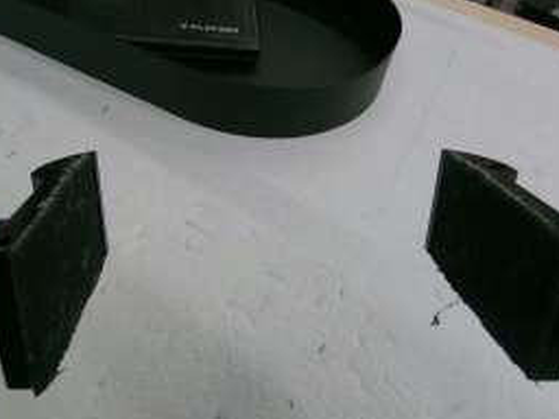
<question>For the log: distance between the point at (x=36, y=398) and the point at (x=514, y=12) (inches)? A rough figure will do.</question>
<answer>84 in</answer>
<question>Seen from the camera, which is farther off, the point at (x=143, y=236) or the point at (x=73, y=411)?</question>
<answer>the point at (x=143, y=236)</answer>
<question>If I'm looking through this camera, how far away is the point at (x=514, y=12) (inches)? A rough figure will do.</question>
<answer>74 in</answer>
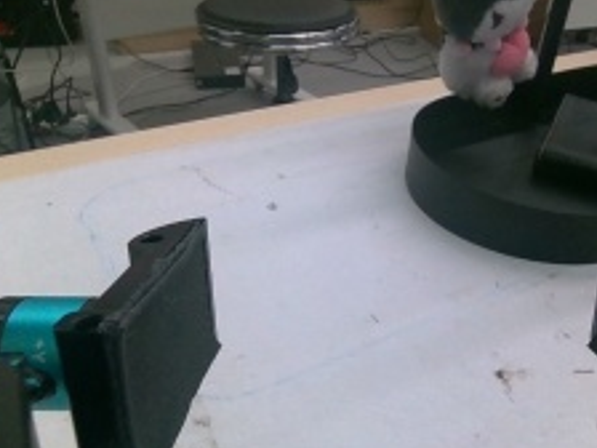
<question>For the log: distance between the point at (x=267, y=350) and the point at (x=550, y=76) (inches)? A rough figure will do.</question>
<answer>12 in</answer>
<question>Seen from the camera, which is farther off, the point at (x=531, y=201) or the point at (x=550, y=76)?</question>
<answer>the point at (x=550, y=76)</answer>
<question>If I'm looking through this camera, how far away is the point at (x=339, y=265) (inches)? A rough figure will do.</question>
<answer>11 in</answer>
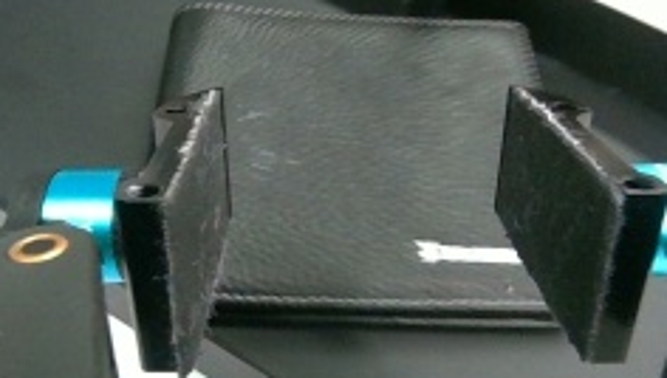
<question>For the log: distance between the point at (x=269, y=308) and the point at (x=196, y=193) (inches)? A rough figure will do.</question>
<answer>2 in</answer>
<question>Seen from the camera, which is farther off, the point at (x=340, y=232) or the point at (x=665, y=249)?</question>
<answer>the point at (x=340, y=232)</answer>
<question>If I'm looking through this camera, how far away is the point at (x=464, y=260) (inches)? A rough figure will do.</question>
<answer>6 in</answer>
